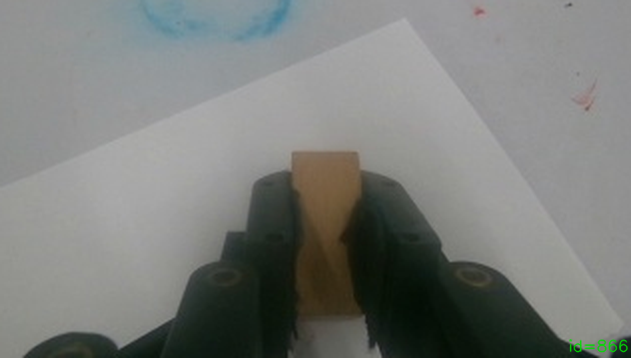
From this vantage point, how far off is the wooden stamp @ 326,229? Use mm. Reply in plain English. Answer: Depth: 93 mm.
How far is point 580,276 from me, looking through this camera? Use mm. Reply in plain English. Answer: It's roughly 117 mm from the lens.
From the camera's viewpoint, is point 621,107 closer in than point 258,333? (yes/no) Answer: no
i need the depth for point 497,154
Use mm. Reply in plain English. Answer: Looks like 128 mm.
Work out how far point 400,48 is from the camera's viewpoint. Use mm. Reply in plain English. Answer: Roughly 138 mm.
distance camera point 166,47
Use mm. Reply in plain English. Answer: Close to 129 mm.
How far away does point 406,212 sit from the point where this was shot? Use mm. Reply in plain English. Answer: Looks like 84 mm.
